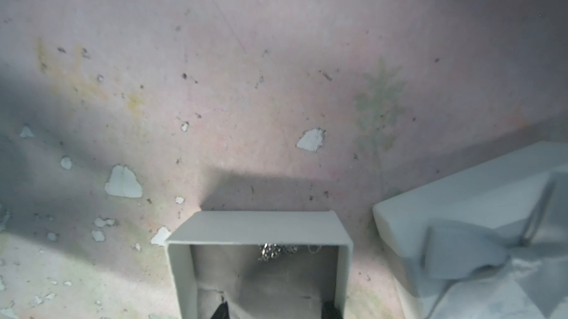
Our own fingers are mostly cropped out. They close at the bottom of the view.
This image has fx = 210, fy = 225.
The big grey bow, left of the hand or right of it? right
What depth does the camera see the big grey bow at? approx. 8.1 cm
